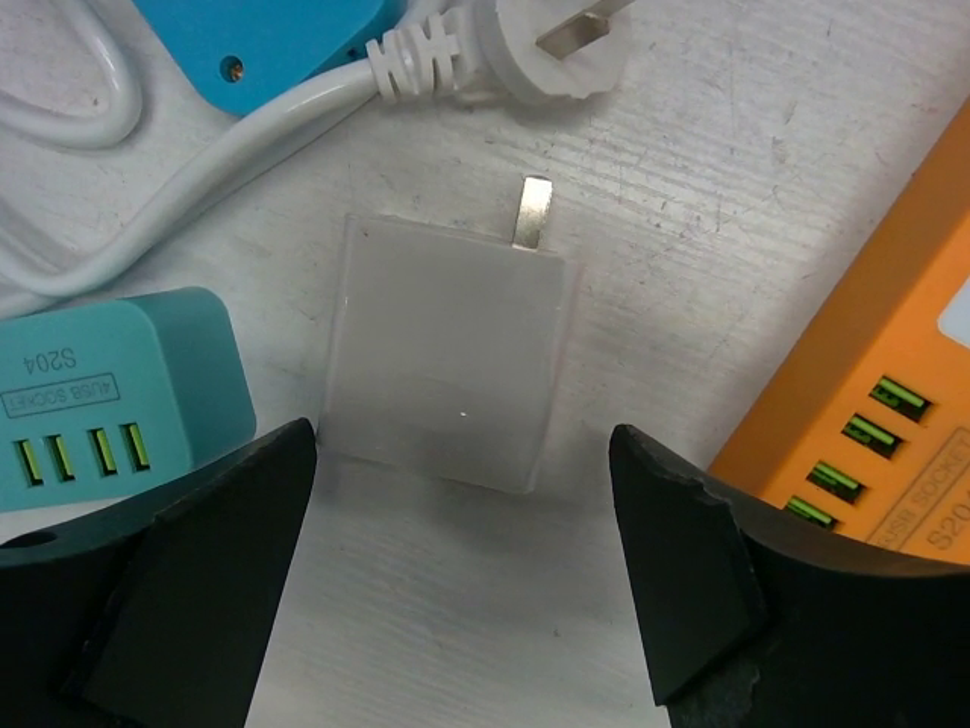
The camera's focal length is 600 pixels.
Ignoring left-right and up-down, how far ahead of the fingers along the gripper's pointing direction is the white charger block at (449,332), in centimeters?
Estimated 1.0cm.

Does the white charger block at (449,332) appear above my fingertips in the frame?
Yes.

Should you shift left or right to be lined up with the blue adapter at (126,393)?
Left!

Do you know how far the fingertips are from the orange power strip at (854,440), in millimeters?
Something like 88mm.

